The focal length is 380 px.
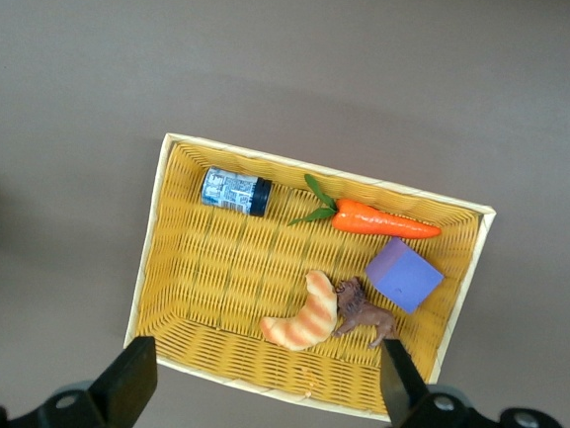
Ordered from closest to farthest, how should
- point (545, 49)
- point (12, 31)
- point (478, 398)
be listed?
point (545, 49), point (12, 31), point (478, 398)

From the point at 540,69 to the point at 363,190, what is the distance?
0.897ft

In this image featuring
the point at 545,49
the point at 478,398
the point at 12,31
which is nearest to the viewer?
the point at 545,49

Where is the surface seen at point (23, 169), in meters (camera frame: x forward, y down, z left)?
(0.518, -0.060, 0.350)

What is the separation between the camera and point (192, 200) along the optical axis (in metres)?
0.502

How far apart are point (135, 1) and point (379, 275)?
451 mm

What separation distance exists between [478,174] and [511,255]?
0.386 ft

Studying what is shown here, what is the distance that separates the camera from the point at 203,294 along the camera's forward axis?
20.74 inches

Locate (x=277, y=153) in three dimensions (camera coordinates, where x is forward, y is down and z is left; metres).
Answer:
(0.493, -0.078, 0.010)

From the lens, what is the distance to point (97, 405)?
11.3cm

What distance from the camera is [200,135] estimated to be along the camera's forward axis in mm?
496

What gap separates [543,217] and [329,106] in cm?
31.4

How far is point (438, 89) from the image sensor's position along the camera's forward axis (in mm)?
468

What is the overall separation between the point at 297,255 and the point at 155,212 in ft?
0.615

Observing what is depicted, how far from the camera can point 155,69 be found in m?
0.486

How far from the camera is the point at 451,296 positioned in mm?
445

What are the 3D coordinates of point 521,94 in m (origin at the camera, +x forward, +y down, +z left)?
(0.462, -0.149, -0.295)

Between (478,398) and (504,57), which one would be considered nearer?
(504,57)

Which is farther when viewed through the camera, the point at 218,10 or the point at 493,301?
the point at 493,301

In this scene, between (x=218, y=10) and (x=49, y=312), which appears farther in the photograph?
(x=49, y=312)

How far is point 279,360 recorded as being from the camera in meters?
0.512

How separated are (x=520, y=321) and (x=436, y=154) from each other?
0.256 m

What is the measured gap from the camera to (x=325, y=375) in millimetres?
502
